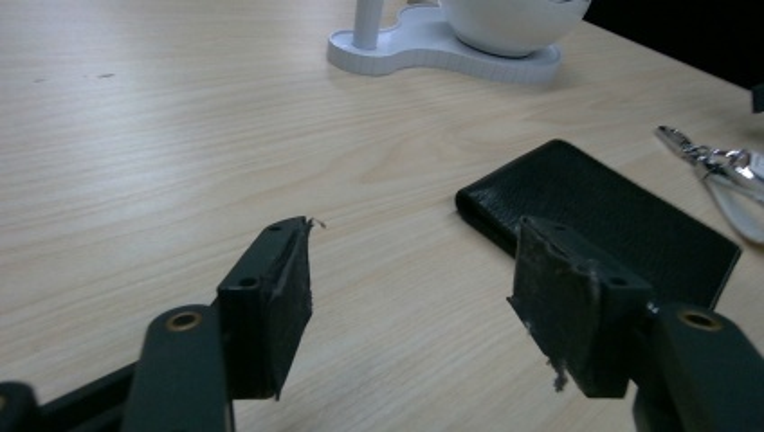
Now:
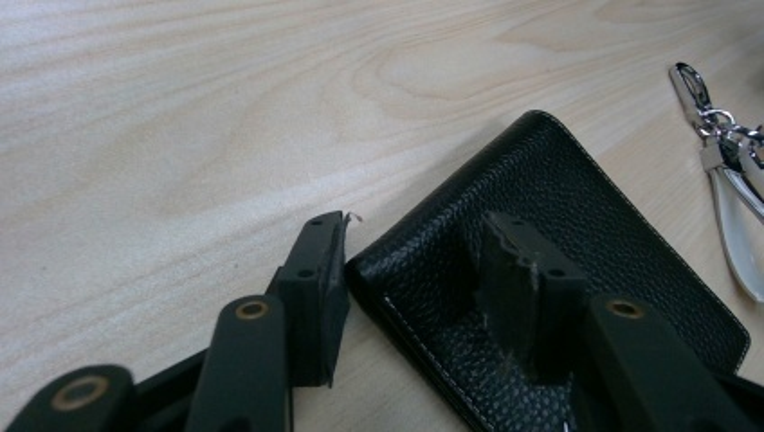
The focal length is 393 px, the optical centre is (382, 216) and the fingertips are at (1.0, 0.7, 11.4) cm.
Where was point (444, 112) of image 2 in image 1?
[494, 151]
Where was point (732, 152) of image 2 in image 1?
[716, 165]
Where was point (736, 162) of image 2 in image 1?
[721, 171]
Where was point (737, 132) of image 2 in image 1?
[717, 154]
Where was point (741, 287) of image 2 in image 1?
[747, 239]
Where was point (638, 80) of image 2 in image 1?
[630, 136]
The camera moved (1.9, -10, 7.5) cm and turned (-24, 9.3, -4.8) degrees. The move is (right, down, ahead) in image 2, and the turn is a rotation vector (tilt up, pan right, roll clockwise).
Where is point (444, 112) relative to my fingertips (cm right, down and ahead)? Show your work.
Same point in image 1: (494, 151)
Lens distortion: small
Corrected for the turn = (494, 151) rotated by (24, -9.3, 4.8) degrees = (453, -28)
Parallax in y = -28 − 112 = -140 px
Pixels from centre = -28 − 216 = -244 px
Depth = (focal length × move down − pixels from centre × move ahead) ÷ parallax = (393 × (-10) − (-244) × 7.5) ÷ (-140) = (-3930 − (-1830)) ÷ (-140) = -2100 ÷ (-140) = 15.0 cm
Right of the camera = (x − centre x) × depth ÷ focal length = (444 − 382) × 15.0 ÷ 393 = 2.4 cm
Down from the camera = (y − centre y) × depth ÷ focal length = (112 − 216) × 15.0 ÷ 393 = -4.0 cm
From the fingertips = (right, down, depth) − fingertips = (2.4, -4.0, 15.0) − (1.0, 0.7, 11.4) = (1.4, -4.7, 3.6) cm
If I closed now, would that point be between the fingertips? no
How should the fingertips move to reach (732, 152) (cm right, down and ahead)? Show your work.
Same point in image 1: (716, 165)
Lens distortion: small
Corrected for the turn = (716, 165) rotated by (24, -9.3, 4.8) degrees = (662, 23)
Parallax in y = 23 − 152 = -129 px
Pixels from centre = 23 − 216 = -193 px
Depth = (focal length × move down − pixels from centre × move ahead) ÷ parallax = (393 × (-10) − (-193) × 7.5) ÷ (-129) = (-3930 − (-1447.5)) ÷ (-129) = -2482.5 ÷ (-129) = 19.2 cm
Right of the camera ≈ 17.3 cm
Down from the camera ≈ -3.2 cm
From the fingertips = (right, down, depth) − fingertips = (17.3, -3.2, 19.2) − (1.0, 0.7, 11.4) = (16.3, -3.9, 7.8) cm
If I closed now, would that point be between the fingertips? no
